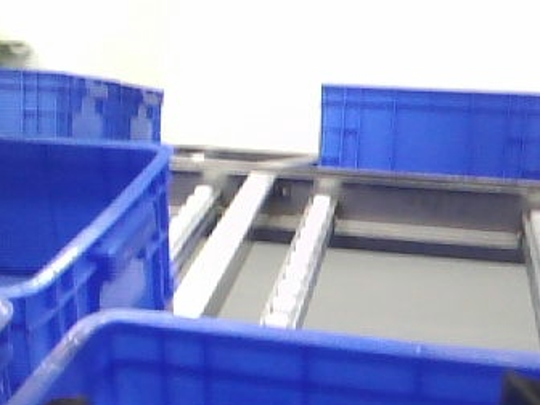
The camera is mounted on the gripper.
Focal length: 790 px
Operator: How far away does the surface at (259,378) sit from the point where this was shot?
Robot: 19.4 inches
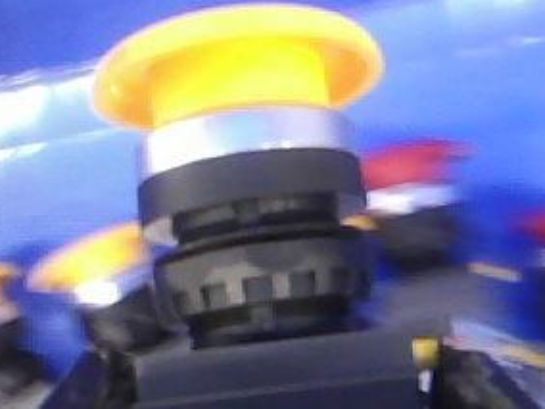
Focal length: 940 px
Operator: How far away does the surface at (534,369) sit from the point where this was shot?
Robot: 10.4 inches
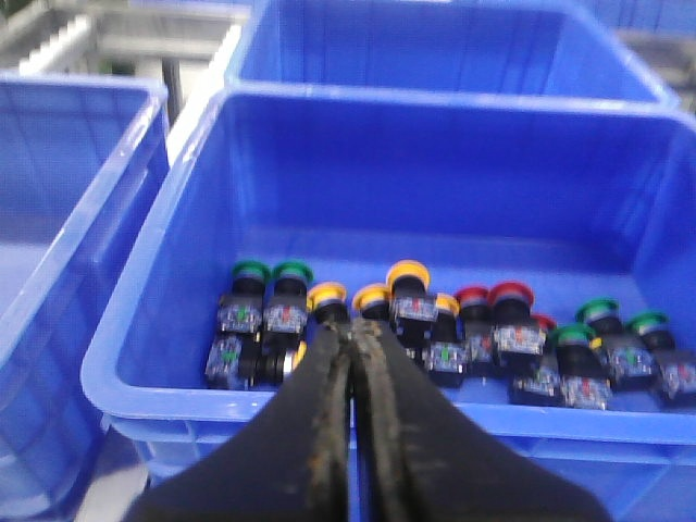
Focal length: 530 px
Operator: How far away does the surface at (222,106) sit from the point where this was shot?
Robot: 17.9 inches
